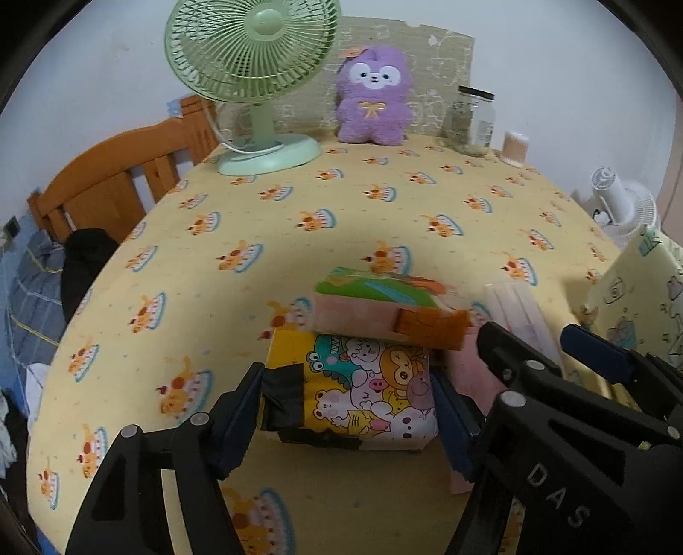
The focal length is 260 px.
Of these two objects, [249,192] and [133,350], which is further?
[249,192]

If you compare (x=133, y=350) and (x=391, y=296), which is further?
(x=133, y=350)

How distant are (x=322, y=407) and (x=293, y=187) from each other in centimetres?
26.3

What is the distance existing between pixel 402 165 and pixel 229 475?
39.5cm

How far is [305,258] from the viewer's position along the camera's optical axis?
7.76 inches

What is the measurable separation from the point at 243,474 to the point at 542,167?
2.809 ft

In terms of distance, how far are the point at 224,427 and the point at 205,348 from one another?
89 millimetres

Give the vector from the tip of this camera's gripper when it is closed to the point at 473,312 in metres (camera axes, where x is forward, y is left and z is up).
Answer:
(0.030, -0.086, 0.026)

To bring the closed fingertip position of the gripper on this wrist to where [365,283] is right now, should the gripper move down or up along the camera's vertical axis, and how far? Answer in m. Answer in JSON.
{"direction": "up", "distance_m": 0.041}

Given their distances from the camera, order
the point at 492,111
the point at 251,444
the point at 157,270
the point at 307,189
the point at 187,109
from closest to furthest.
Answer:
the point at 251,444
the point at 157,270
the point at 307,189
the point at 492,111
the point at 187,109

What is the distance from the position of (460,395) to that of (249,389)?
0.079 metres

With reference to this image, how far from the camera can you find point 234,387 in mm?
128

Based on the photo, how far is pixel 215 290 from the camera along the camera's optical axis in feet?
0.576

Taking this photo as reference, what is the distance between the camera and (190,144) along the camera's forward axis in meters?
0.447

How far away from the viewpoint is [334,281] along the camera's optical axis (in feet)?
0.384

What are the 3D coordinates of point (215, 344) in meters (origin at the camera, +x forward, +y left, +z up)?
(0.146, 0.079, -0.028)

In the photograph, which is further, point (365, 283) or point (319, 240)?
point (319, 240)

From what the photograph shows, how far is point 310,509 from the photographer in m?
0.088

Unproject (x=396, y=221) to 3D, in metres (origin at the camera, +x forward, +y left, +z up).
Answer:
(0.233, -0.048, 0.072)

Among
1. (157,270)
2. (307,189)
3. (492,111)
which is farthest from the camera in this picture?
(492,111)

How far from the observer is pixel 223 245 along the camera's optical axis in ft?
0.695

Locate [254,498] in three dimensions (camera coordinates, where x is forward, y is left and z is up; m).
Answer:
(0.089, 0.041, -0.091)

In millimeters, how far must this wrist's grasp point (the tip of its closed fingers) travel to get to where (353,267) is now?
82

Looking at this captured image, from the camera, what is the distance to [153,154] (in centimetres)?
44.3

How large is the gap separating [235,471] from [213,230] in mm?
212

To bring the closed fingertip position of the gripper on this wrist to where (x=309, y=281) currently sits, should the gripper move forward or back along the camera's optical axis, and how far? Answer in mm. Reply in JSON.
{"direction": "forward", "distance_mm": 50}

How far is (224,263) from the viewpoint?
19.5 centimetres
